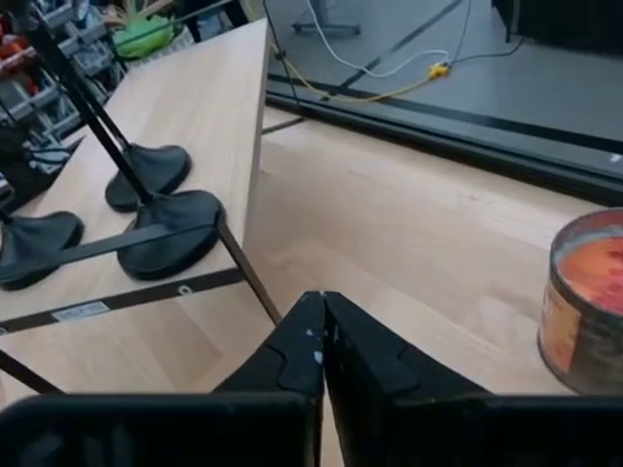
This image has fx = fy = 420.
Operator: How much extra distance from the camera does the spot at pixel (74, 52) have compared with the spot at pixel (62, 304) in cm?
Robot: 181
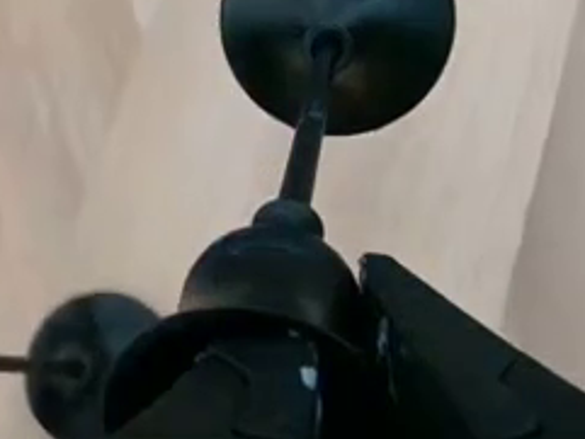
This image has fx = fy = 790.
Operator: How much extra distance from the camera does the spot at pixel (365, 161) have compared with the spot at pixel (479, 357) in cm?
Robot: 28
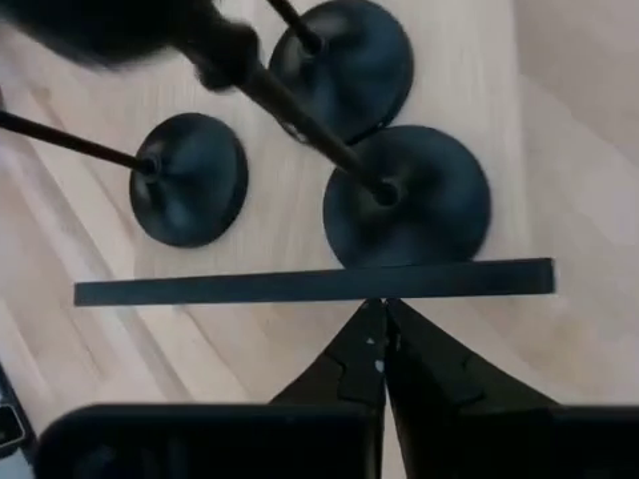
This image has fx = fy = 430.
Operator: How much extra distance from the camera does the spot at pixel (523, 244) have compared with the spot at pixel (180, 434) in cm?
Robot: 13
